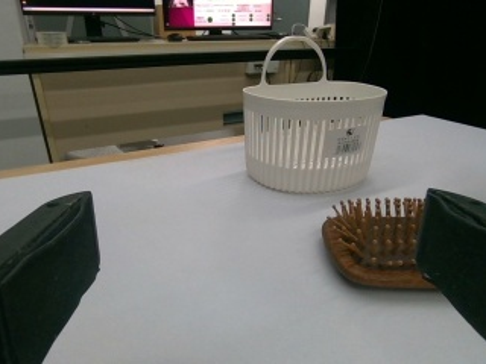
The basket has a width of 14 cm.
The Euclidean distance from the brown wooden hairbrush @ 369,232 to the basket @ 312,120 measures 12 cm.
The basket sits 31 cm from the camera.
